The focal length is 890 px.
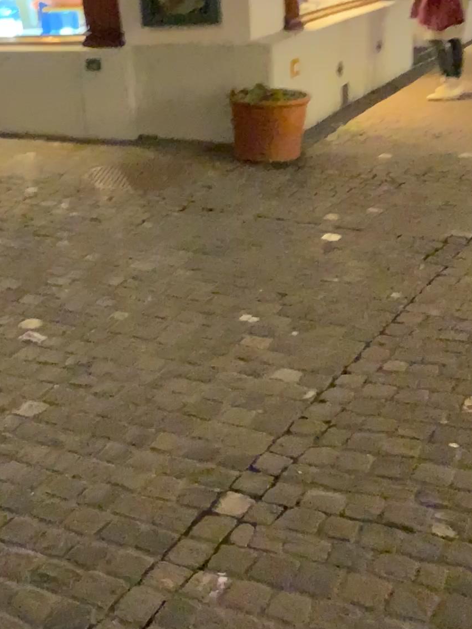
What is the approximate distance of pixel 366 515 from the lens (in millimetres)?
2202

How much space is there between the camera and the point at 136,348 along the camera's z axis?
3112 millimetres

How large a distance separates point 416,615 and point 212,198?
316 centimetres

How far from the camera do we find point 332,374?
2.92m

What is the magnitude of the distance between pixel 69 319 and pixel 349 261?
4.19 ft

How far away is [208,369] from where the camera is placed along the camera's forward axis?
117 inches

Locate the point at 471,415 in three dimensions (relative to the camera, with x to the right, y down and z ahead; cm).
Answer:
(68, 29, 262)

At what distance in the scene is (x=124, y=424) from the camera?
2.64 m

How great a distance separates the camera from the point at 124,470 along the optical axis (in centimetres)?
242

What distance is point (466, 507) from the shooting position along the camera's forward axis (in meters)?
2.20

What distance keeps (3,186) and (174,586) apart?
342 cm

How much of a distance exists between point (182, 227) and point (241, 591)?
2582 millimetres

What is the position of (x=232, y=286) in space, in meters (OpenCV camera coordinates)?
(-0.01, -0.12, 3.65)

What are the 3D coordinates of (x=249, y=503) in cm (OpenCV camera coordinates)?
(3, 48, 227)

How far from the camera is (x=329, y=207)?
4.59 m

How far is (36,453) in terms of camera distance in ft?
8.17
